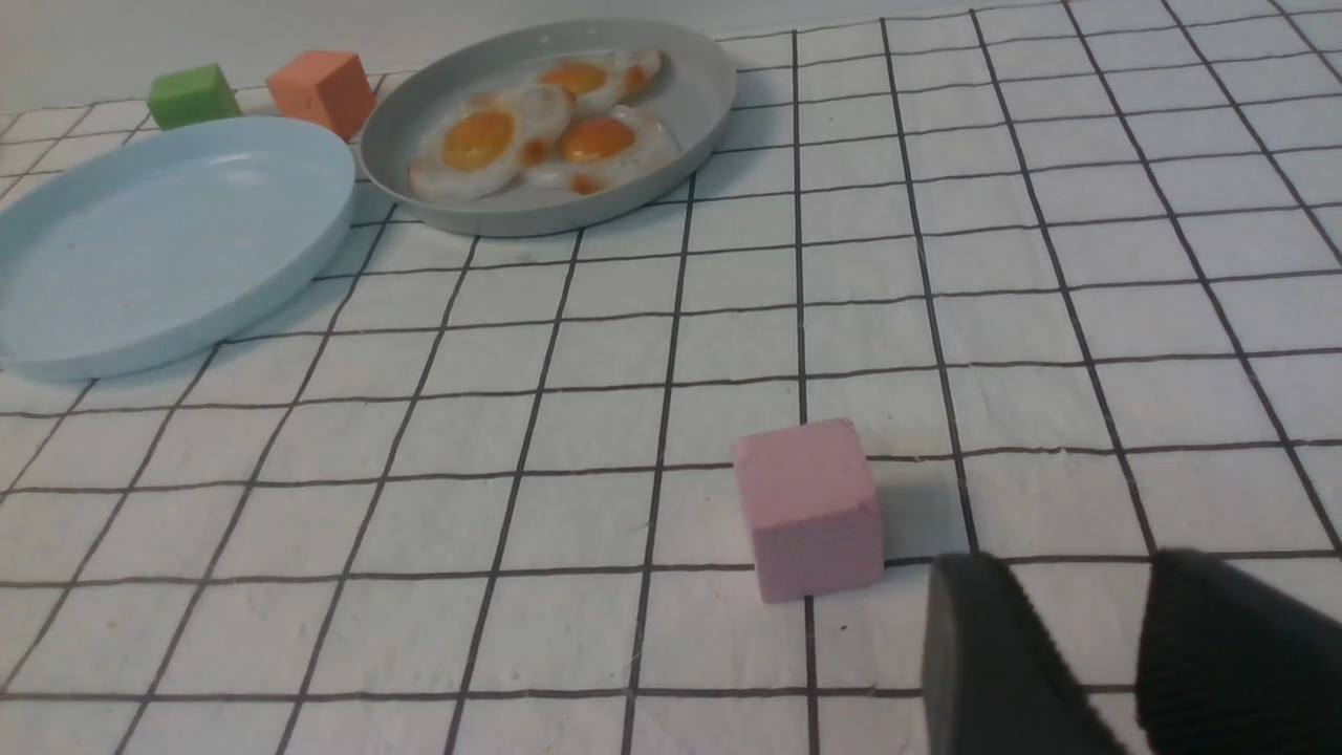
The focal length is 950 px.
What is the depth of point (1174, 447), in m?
0.29
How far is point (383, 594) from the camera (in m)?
0.30
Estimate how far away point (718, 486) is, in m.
0.30
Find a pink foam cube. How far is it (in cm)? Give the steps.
Position in the image: (807, 509)
Edges: (794, 425), (829, 593)
Size in the image = sqrt((829 - 794)**2 + (593 - 425)**2) = 172 px
Physical size ~ 4.8 cm
Distance from the camera = focal length * physical size / size in the image = 950 * 4.8 / 172 = 26.5 cm
